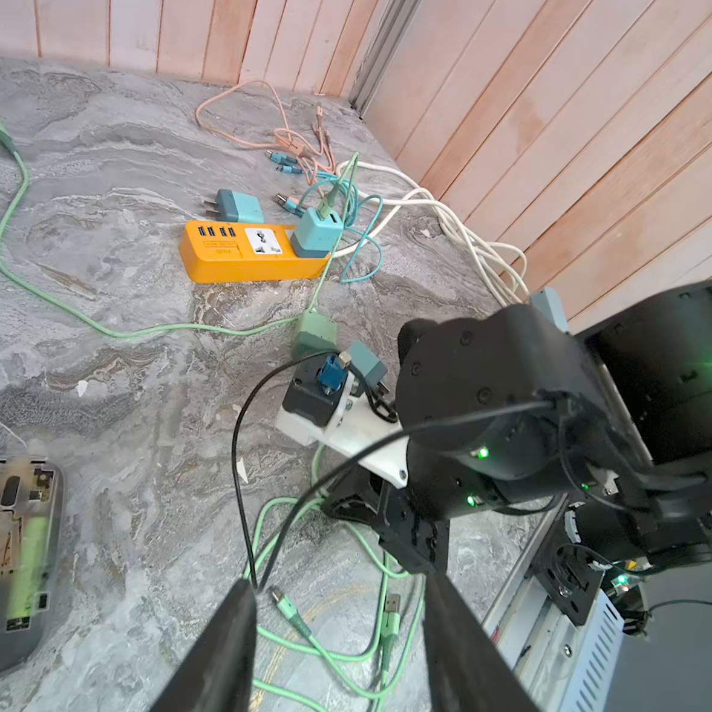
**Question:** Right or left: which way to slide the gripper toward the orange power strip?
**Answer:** left

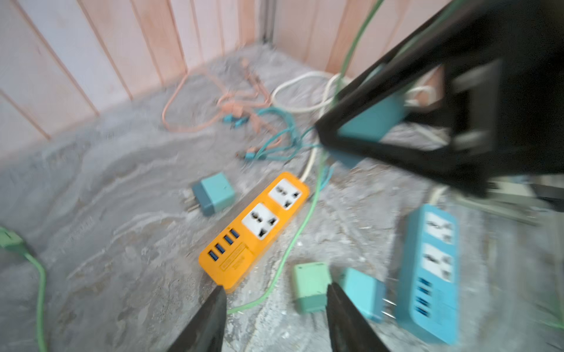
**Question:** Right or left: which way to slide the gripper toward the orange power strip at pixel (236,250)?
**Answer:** left

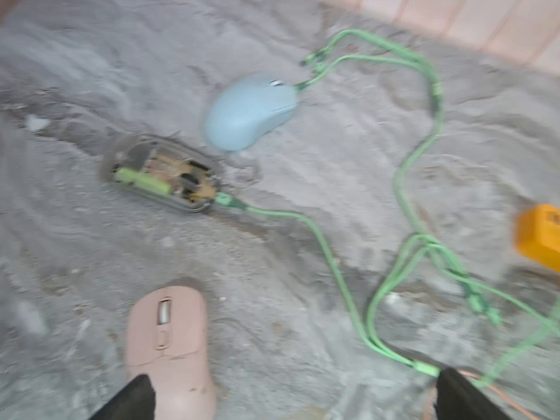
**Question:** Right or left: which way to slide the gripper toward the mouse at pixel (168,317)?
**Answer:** left

